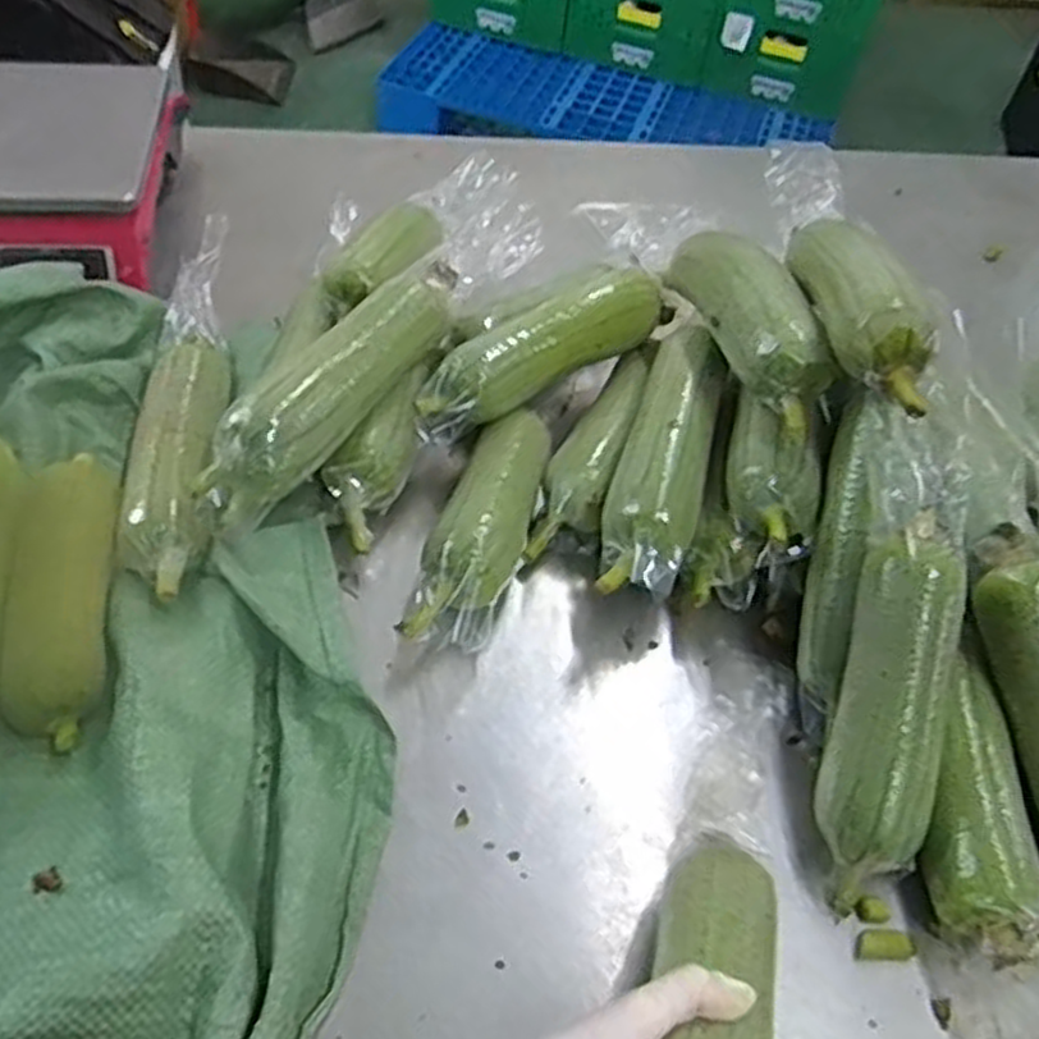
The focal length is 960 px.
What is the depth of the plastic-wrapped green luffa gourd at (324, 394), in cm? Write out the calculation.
Endpoints: (206, 497), (454, 277)
Physical size ≈ 24.0 cm
Size in the image = sqrt((454 - 206)^2 + (497 - 277)^2) = 332 px
Depth = focal length * physical size / size in the image = 960 * 24.0 / 332 = 69.4 cm
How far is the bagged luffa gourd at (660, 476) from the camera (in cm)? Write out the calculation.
Endpoints: (699, 323), (634, 584)
Physical size ≈ 19.2 cm
Size in the image = sqrt((699 - 634)^2 + (584 - 323)^2) = 269 px
Depth = focal length * physical size / size in the image = 960 * 19.2 / 269 = 68.5 cm
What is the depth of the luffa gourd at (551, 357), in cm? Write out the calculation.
Endpoints: (417, 414), (659, 285)
Physical size ≈ 21.6 cm
Size in the image = sqrt((659 - 417)^2 + (414 - 285)^2) = 274 px
Depth = focal length * physical size / size in the image = 960 * 21.6 / 274 = 75.7 cm
